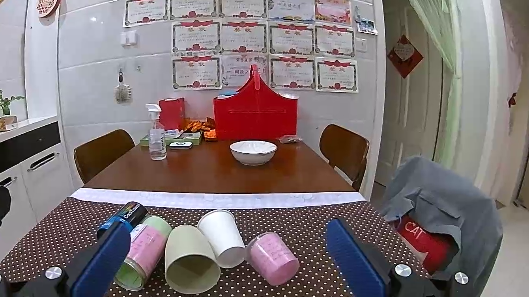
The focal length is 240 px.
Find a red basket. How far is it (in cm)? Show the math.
Location: (255, 114)
Edge pixels: (212, 102), (298, 102)
Apparent size = 298 - 212 = 86 px
Real size ≈ 41.9 cm
Distance from the camera = focal length × real size / apparent size = 240 × 41.9 / 86 = 116.9 cm
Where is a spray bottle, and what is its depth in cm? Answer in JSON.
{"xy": [156, 133], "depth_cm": 90.9}
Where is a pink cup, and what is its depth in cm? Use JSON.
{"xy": [273, 257], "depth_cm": 32.5}
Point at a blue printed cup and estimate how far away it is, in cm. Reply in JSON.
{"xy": [126, 215], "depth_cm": 41.7}
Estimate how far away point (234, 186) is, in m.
0.691
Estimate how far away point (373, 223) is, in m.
0.461
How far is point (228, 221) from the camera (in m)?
0.409
